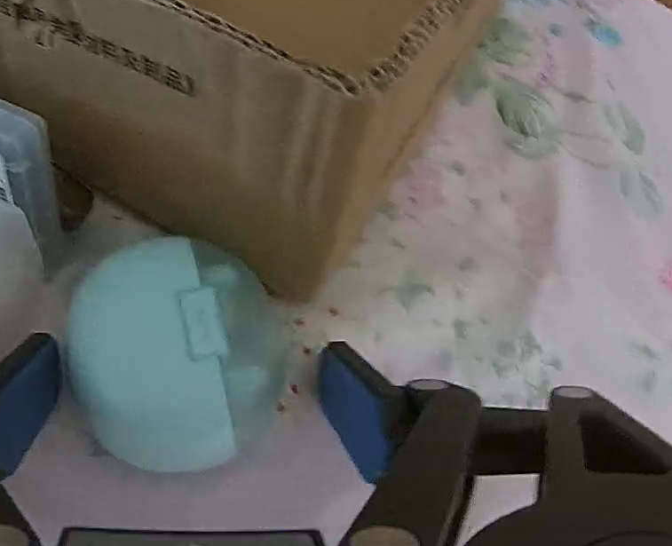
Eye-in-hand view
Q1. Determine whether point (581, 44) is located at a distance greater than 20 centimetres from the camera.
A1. Yes.

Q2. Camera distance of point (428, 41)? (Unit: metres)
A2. Approximately 0.13 metres.

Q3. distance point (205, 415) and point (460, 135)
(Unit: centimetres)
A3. Approximately 15 centimetres.

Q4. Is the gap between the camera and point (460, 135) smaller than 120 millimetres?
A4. No.

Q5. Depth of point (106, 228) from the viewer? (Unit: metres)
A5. Approximately 0.18 metres.

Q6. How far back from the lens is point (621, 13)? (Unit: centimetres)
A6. Approximately 30 centimetres.

